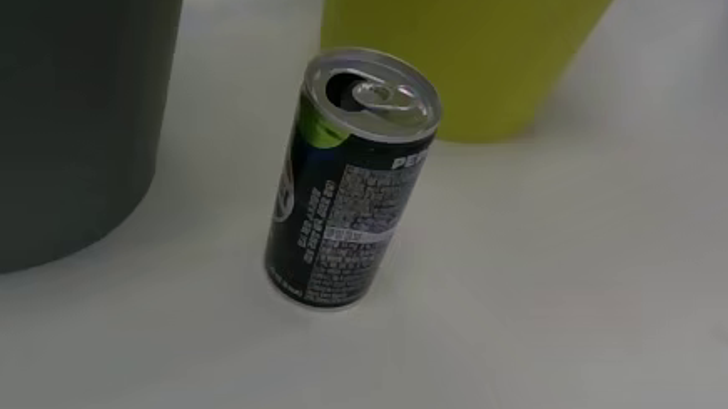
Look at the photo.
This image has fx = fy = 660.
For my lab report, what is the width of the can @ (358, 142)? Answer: 5.0 cm.
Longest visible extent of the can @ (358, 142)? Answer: 11.1 cm.
